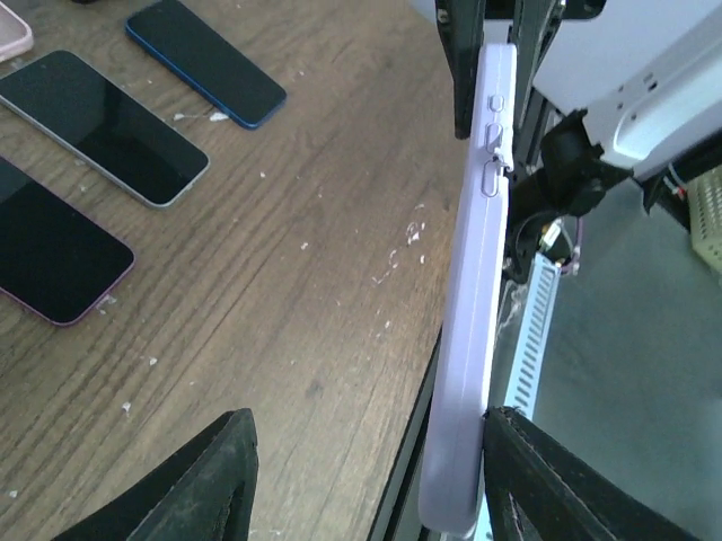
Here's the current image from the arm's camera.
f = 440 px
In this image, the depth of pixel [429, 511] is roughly 9.4 cm.
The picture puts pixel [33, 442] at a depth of 25.7 cm.
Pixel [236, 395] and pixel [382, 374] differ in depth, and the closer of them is pixel [236, 395].
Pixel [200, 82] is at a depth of 41.0 cm.
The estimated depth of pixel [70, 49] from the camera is 36.9 cm.
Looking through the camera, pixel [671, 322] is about 65.1 cm away.
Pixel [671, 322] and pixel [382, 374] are 51.4 cm apart.
